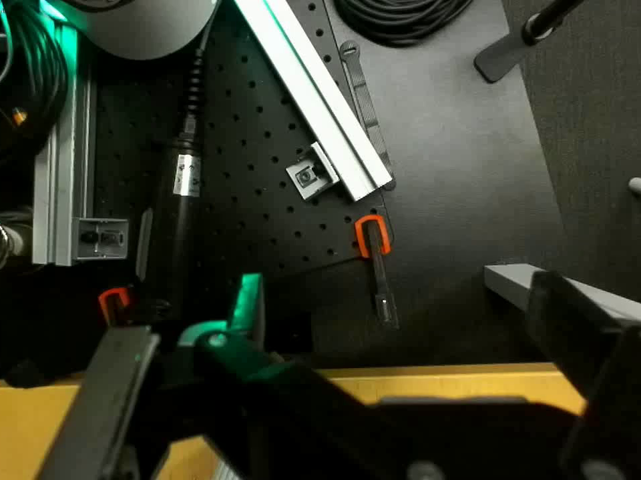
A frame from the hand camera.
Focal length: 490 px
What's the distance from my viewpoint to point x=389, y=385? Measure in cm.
45.5 centimeters
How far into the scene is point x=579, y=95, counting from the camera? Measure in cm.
124.0 centimeters
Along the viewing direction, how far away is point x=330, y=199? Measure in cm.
47.9 centimeters
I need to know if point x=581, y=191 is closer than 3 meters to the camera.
yes
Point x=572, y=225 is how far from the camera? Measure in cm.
126.9 centimeters
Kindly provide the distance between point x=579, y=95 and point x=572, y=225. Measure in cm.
32.6 centimeters
